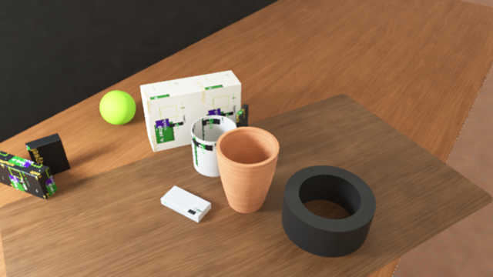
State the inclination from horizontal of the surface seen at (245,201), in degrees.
78 degrees

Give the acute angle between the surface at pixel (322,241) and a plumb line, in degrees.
0 degrees

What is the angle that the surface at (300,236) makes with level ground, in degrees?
90 degrees

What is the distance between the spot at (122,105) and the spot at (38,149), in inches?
5.8 inches

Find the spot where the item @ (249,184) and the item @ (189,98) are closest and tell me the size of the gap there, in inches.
4.1 inches

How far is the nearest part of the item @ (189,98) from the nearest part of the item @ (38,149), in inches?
4.8 inches

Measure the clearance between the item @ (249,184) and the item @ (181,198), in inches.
0.9 inches

